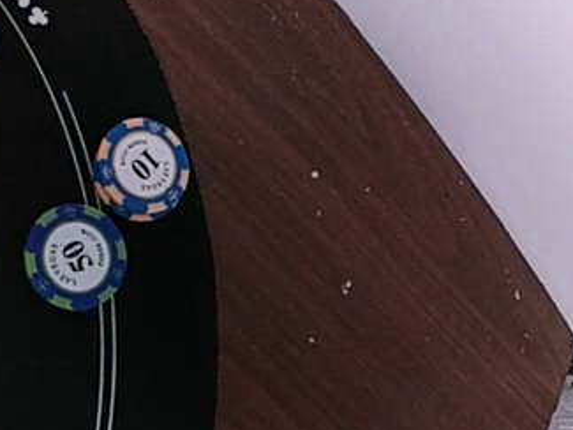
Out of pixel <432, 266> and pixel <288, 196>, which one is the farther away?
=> pixel <432, 266>
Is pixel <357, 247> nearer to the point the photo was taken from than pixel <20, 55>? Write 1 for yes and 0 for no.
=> 0
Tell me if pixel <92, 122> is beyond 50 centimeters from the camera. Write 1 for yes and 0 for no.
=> 0
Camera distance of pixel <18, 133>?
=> 21.4 centimeters
